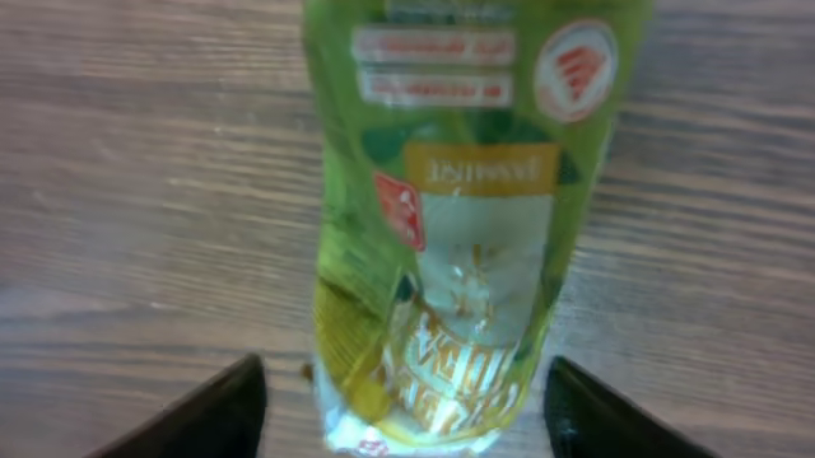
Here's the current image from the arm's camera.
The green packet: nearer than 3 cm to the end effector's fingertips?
no

